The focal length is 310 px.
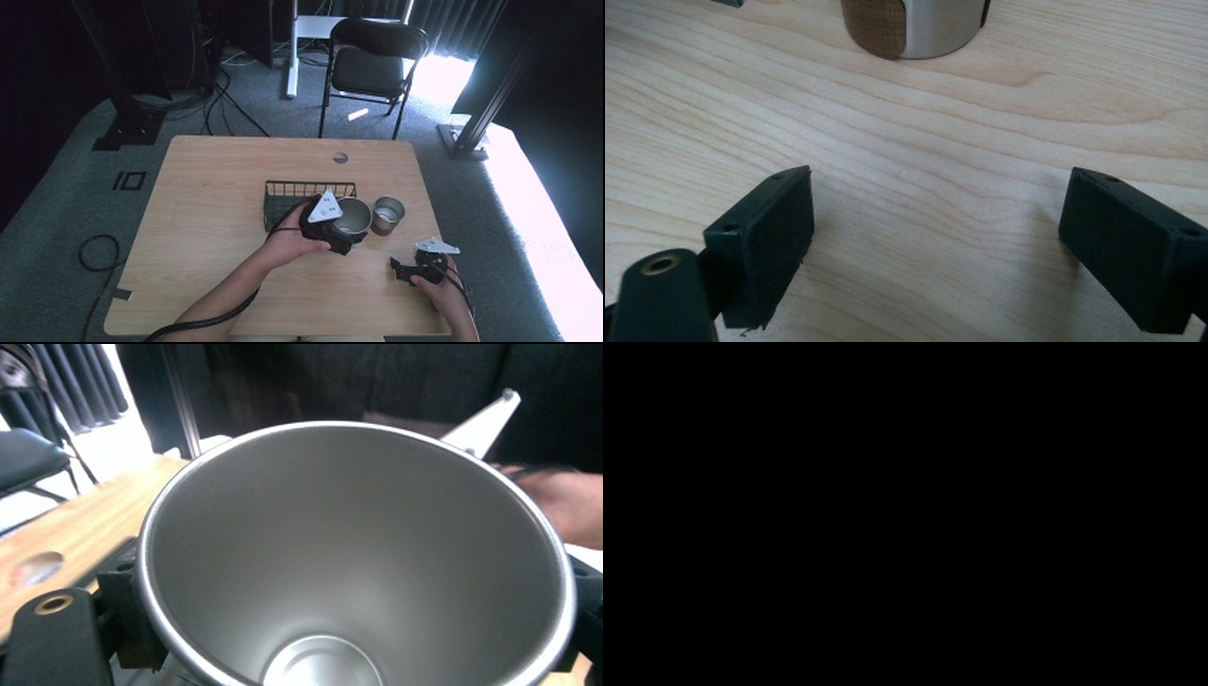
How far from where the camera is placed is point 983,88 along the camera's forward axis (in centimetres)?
13.0

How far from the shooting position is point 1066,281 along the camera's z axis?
95 millimetres

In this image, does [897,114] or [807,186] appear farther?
[897,114]

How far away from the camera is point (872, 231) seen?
0.103 metres

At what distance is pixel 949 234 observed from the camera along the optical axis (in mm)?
102

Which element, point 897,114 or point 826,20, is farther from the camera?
point 826,20

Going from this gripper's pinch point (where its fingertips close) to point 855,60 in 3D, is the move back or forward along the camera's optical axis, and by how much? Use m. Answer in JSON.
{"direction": "forward", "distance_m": 0.026}

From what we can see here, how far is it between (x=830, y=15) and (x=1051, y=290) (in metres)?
0.153

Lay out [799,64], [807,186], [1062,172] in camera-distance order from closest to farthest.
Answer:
[807,186], [1062,172], [799,64]

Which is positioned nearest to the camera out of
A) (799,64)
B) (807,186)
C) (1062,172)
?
(807,186)

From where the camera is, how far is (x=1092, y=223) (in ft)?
0.253

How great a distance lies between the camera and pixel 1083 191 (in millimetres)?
80

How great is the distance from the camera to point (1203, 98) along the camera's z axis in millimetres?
127

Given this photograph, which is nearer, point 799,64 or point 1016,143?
point 1016,143

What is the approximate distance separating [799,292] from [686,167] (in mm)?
66

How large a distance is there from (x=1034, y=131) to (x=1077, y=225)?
4.8 centimetres

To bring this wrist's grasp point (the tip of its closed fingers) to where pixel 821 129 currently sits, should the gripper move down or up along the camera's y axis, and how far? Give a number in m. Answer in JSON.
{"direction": "up", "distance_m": 0.023}

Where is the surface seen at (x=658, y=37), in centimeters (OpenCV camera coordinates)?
(-12.0, -6.4, 14.8)

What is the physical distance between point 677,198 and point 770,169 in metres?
0.033

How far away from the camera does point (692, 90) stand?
132 mm

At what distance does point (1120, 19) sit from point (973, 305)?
6.04 inches

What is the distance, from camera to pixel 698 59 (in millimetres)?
141

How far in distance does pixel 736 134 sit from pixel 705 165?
0.016 m

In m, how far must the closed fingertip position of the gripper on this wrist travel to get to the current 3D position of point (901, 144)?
0.020

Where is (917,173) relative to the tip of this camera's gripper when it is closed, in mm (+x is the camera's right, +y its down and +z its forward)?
(-5, -6, 0)

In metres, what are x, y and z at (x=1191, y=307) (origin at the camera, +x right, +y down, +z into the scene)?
(0.055, 0.026, 0.059)

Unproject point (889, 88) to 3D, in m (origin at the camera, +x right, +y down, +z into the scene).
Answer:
(-0.007, -0.034, 0.131)
